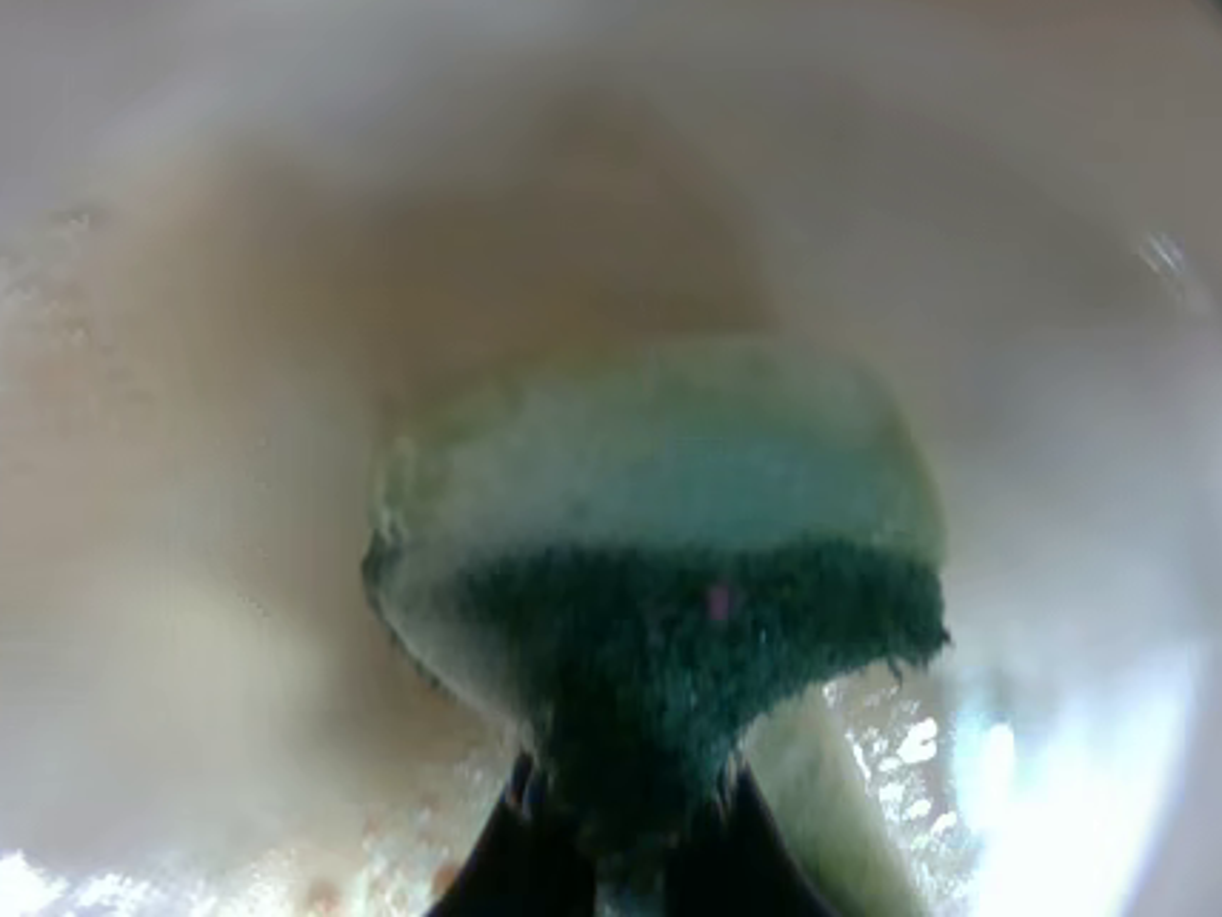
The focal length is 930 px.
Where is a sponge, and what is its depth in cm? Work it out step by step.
Pixel: (652, 558)
Edge pixels: (536, 369), (775, 704)
Apparent size = √((775 - 536)² + (704 - 369)²) = 412 px
Physical size ≈ 3.7 cm
Depth = focal length · physical size / apparent size = 930 · 3.7 / 412 = 8.4 cm
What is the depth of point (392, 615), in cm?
8.7
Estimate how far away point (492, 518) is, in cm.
8.3
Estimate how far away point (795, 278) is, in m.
0.096
